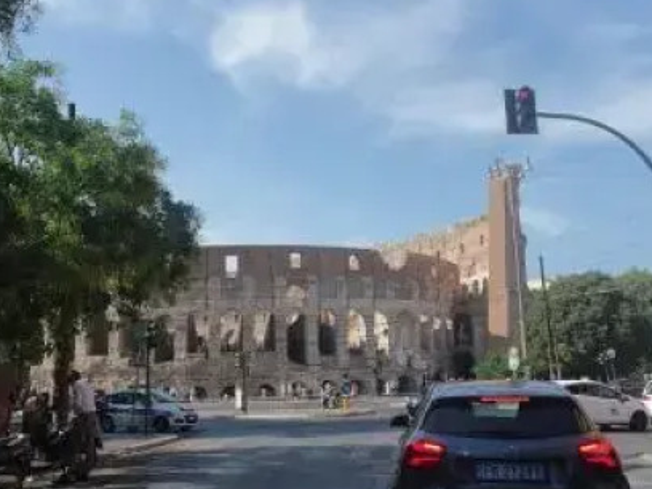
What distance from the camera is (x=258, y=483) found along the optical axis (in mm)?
15667

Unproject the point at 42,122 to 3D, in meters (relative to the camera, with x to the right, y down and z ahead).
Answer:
(-5.52, -2.38, 19.83)

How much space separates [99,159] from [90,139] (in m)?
0.68

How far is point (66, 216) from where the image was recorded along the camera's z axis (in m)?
19.5

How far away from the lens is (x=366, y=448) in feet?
78.7

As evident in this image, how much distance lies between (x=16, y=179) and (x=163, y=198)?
11.1 metres

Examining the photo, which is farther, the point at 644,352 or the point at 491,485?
the point at 644,352

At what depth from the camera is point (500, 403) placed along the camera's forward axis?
25.4 feet

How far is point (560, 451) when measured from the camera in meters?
7.43

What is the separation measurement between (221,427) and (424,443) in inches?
1352

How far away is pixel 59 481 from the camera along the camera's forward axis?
16.8 meters

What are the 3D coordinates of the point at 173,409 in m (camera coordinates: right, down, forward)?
(-5.58, 6.05, 37.57)

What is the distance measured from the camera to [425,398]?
849 cm

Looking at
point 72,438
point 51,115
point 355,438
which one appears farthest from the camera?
point 355,438

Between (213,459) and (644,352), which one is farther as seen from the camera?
(644,352)

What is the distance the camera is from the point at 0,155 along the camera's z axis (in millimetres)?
19403

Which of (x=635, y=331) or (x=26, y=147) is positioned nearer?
(x=26, y=147)

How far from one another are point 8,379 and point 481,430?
18173 millimetres

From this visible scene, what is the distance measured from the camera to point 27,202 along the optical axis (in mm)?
18436

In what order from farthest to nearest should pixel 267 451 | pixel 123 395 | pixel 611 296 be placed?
pixel 611 296
pixel 123 395
pixel 267 451

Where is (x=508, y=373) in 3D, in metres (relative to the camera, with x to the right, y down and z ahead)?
(11.67, 8.19, 65.15)

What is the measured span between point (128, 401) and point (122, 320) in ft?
38.1

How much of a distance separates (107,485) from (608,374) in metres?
65.1
